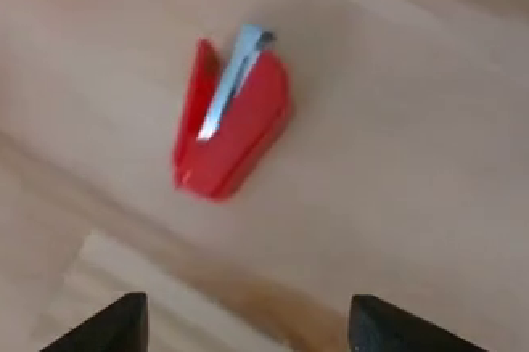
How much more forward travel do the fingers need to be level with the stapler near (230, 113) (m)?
0.034m

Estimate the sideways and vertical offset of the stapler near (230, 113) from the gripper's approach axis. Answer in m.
left by 0.004m; up by 0.040m

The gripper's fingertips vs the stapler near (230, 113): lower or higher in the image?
lower

